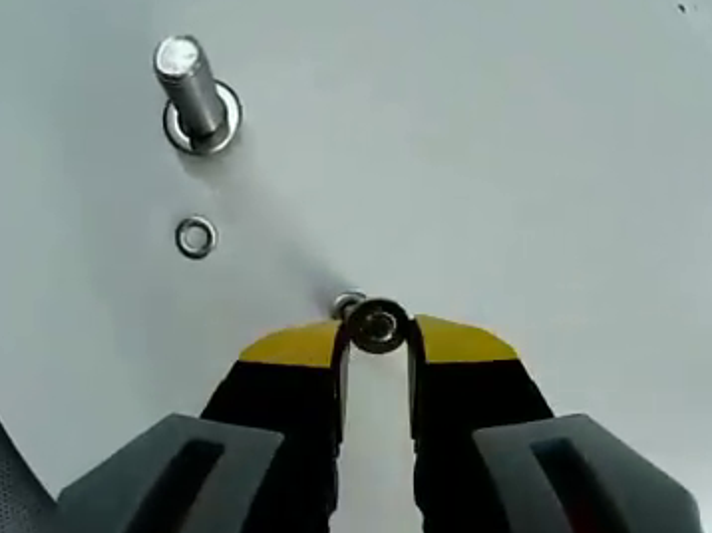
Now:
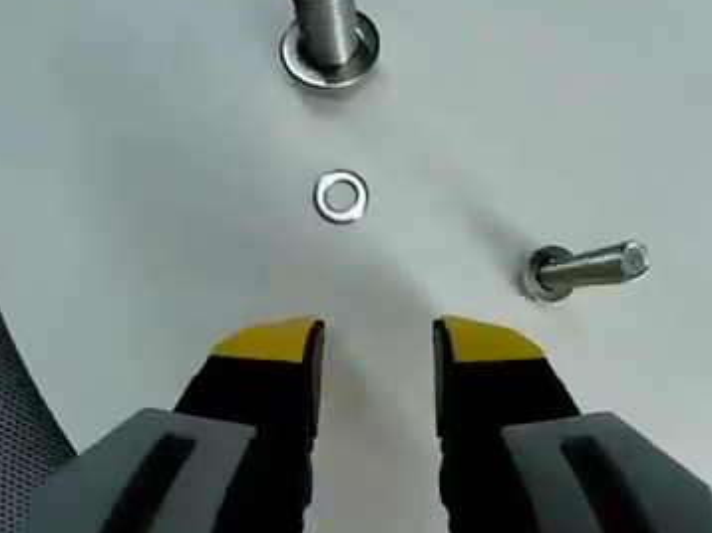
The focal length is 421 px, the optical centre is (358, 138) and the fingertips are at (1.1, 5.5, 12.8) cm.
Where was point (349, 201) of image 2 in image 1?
[203, 242]
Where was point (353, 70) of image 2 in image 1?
[215, 140]
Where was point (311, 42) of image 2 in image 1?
[182, 115]
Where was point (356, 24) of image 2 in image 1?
[228, 99]
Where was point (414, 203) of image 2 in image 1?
[253, 254]
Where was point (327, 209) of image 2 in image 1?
[185, 246]
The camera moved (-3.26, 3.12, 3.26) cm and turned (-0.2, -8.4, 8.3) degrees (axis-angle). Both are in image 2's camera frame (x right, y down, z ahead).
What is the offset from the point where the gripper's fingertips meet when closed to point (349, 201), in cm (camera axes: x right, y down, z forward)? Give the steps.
Same point in image 1: (203, 242)
Lens distortion: too large to triangulate
Depth by eye ~ 14.8 cm
Right of the camera = (x - centre x) * depth / focal length = (349 - 358) * 14.8 / 421 = -0.3 cm
Down from the camera = (y - centre y) * depth / focal length = (201 - 138) * 14.8 / 421 = 2.2 cm
From the fingertips = (right, down, depth) - fingertips = (-0.3, 2.2, 14.8) - (1.1, 5.5, 12.8) = (-1.4, -3.3, 2.0) cm
Between the fingers? no
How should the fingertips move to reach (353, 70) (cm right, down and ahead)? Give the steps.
Same point in image 1: (215, 140)
Lens distortion: small
With the camera's turn undone = (215, 140) rotated by (0.2, 8.4, -8.3) degrees = (282, 154)
Disparity in y = 154 - 70 = 84 px
Pixels from centre = 154 - 138 = 16 px
Depth = (focal length * move down - pixels from centre * move ahead) / disparity = (421 * 3.12 - 16 * 3.26) / 84 = (1313.52 - 52.16) / 84 = 1261.36 / 84 = 15.0 cm
Right of the camera = (x - centre x) * depth / focal length = (353 - 358) * 15.0 / 421 = -0.2 cm
Down from the camera = (y - centre y) * depth / focal length = (70 - 138) * 15.0 / 421 = -2.4 cm
From the fingertips = (right, down, depth) - fingertips = (-0.2, -2.4, 15.0) - (1.1, 5.5, 12.8) = (-1.3, -7.9, 2.2) cm
Between the fingers? no
